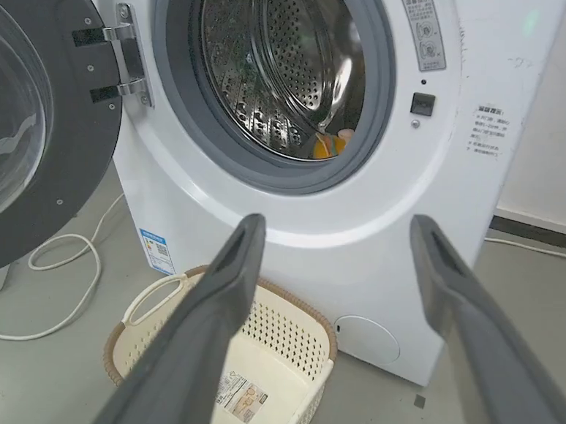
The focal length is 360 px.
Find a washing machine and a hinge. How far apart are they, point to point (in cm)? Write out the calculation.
Washing machine: at (299, 78), depth ≈ 82.7 cm
Hinge: at (121, 34), depth ≈ 47.3 cm
Difference across the image ≈ 22.1 cm
Depth difference = 82.7 - 47.3 = 35.4 cm
Total distance = √(difference across the image² + depth difference²) = √(22.1² + 35.4²) = 41.7 cm
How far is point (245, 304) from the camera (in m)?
0.09
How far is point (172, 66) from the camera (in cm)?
49.5
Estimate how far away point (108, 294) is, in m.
0.75
